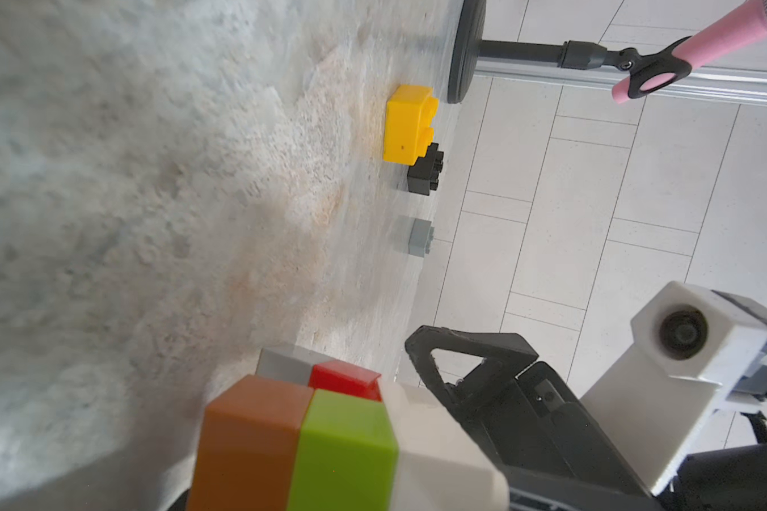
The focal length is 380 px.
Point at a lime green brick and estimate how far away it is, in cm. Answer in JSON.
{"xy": [346, 455], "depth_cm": 6.7}
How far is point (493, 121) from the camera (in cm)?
71.0
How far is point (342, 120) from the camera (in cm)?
14.3
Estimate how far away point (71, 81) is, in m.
0.05
